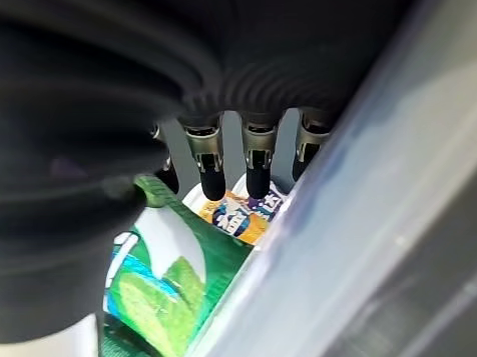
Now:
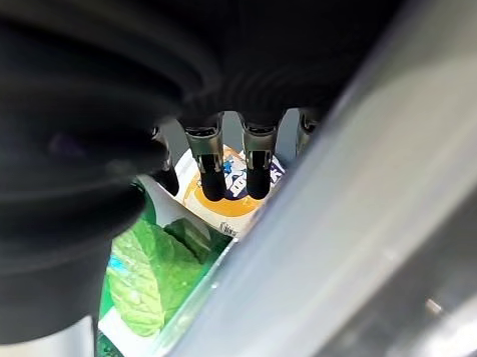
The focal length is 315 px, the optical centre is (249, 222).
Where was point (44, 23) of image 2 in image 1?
on the gripper
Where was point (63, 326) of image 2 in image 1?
on the gripper
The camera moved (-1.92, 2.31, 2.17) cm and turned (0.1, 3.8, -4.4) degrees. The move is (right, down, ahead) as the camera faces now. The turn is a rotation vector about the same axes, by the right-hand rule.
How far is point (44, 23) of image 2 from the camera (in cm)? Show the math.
Same point in image 1: it moves with the camera, so can't triangulate
Depth ≈ 3.9 cm
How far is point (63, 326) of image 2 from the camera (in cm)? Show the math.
Same point in image 1: it moves with the camera, so can't triangulate
Depth ≈ 6.2 cm
